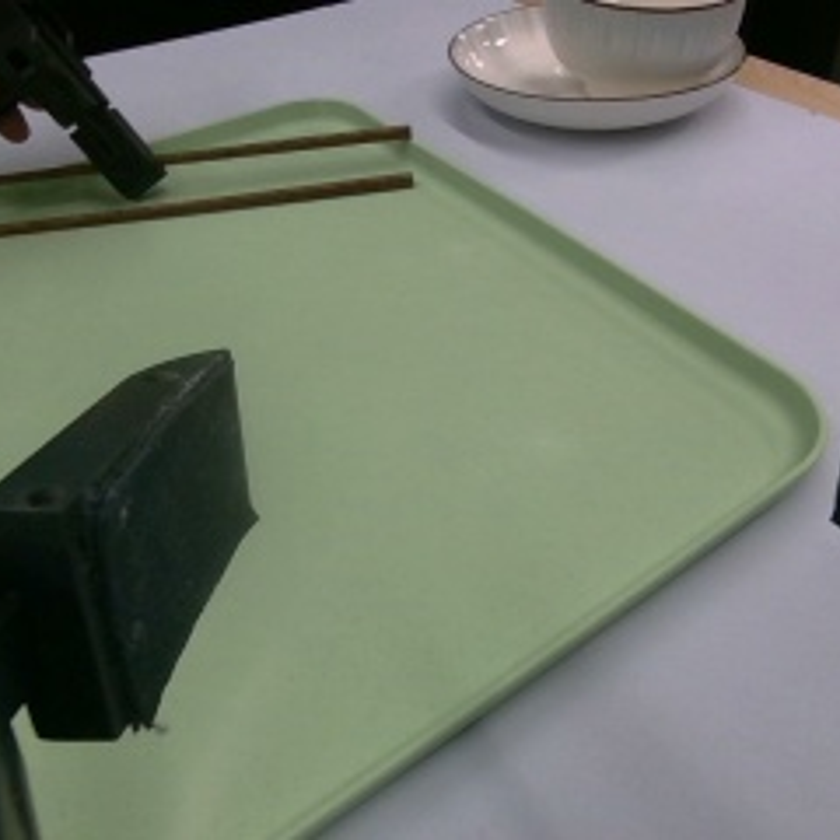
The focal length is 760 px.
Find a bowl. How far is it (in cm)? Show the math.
Position in the image: (631, 43)
Edges: (551, 42), (733, 42)
Size in pixels = 733 - 551 = 182 px
Real size: about 10.3 cm
Depth = focal length * real size / size in pixels = 760 * 10.3 / 182 = 43.0 cm
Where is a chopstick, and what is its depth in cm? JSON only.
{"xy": [393, 131], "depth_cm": 41.2}
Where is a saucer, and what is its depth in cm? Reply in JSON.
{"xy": [523, 57], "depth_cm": 51.2}
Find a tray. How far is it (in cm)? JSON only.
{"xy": [523, 435], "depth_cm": 26.1}
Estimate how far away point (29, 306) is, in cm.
33.0
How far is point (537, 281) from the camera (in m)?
0.328
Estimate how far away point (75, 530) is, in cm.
6.6
